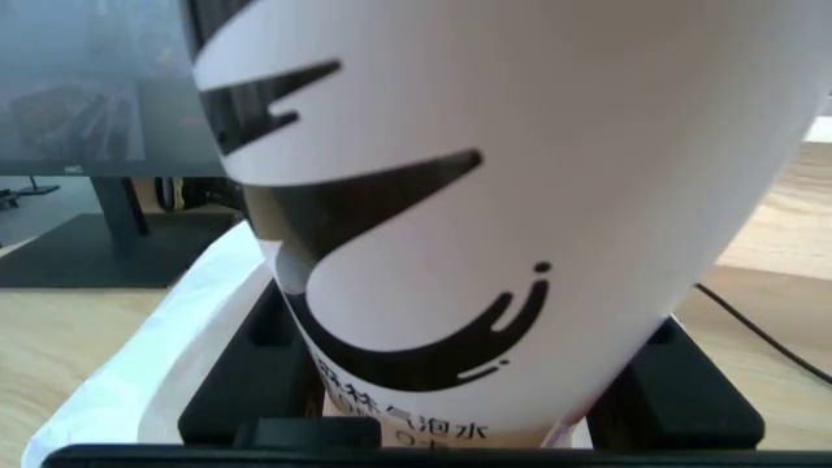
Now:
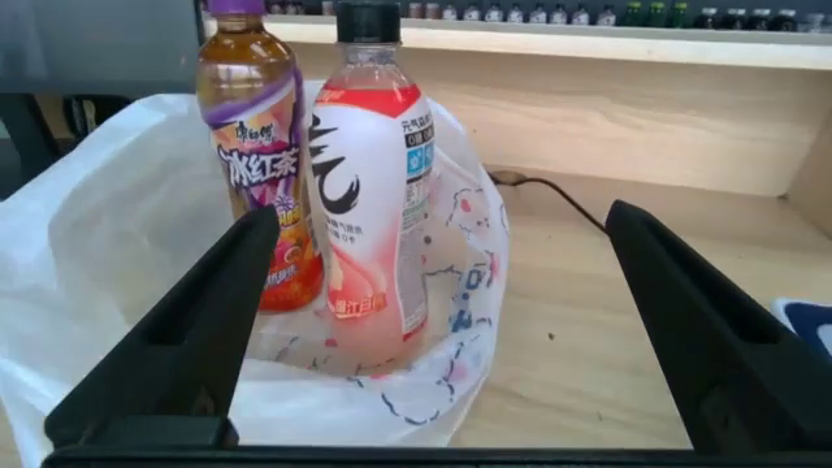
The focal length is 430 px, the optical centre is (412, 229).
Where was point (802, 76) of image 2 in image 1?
out of view
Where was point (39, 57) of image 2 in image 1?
[139, 141]
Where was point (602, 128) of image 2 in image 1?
[759, 211]
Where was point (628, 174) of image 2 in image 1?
[795, 267]
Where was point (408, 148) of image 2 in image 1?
hidden
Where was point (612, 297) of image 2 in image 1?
out of view
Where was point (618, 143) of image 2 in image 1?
[781, 230]
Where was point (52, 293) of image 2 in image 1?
out of view
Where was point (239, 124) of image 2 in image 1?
hidden
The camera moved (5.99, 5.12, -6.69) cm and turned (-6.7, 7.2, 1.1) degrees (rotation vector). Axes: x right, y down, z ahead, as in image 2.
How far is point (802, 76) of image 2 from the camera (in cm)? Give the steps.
Same point in image 1: out of view, so can't triangulate
Depth by eye ≈ 46.3 cm
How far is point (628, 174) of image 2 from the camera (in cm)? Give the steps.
Same point in image 1: (795, 267)
Lens distortion: small
Without the rotation = (795, 267) rotated by (6.7, -7.2, -1.1) degrees = (707, 209)
Disparity in x = 707 − 628 = 79 px
Pixels from centre = 707 − 412 = 295 px
Depth = (focal length × move right − pixels from centre × move ahead) ÷ disparity = (430 × 5.99 − 295 × (-6.69)) ÷ 79 = (2575.7 − (-1973.55)) ÷ 79 = 4549.25 ÷ 79 = 57.6 cm
